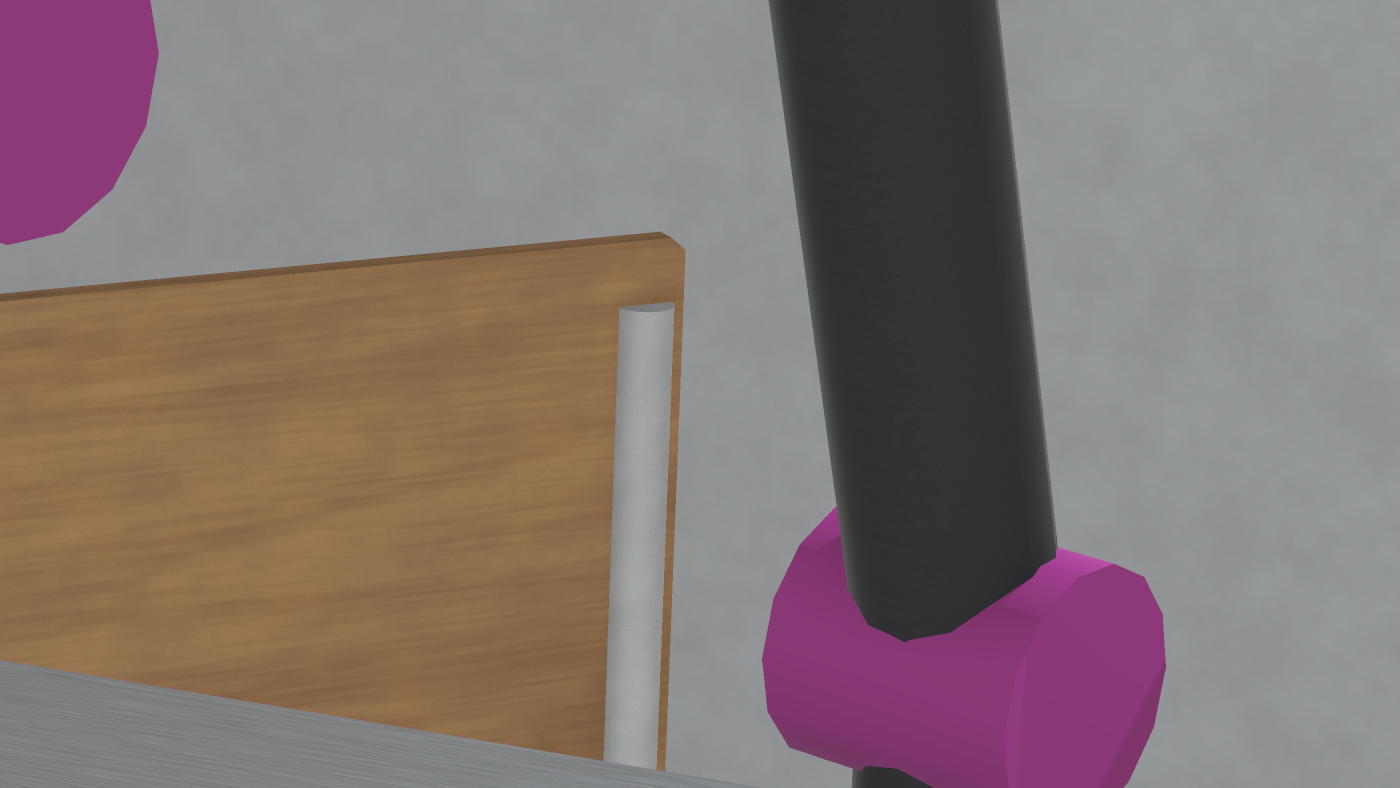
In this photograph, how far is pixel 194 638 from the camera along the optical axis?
224.3 centimetres

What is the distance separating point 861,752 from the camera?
1.066m

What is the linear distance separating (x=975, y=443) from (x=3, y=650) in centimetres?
124.1

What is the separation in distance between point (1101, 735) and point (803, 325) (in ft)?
8.326

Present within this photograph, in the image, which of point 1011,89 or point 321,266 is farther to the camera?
point 1011,89

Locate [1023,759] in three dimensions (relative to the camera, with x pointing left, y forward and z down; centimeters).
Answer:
(-6.9, 104.0, 7.8)

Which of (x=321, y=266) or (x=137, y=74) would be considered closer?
(x=137, y=74)

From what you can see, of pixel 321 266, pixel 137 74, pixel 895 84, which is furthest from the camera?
pixel 321 266

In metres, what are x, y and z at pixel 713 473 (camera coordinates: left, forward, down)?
(-0.010, 3.652, 0.060)

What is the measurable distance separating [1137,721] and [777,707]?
0.079m

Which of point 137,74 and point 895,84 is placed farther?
point 895,84

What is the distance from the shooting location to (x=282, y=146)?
369.2 centimetres

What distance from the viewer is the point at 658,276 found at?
230.0cm

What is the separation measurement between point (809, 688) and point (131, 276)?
2742mm

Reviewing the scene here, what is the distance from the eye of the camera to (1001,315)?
3.325ft

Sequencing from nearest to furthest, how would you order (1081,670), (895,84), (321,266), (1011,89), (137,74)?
(137,74), (895,84), (1081,670), (321,266), (1011,89)

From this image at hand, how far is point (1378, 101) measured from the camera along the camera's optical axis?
3413mm

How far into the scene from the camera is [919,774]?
41.63 inches

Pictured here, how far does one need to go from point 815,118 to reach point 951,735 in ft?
0.465

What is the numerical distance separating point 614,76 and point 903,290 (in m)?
2.599

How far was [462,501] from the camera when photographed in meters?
2.286

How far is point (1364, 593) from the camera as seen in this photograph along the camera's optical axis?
3.515 metres

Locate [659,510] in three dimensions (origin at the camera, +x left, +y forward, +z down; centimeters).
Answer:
(1.9, 232.3, 5.6)
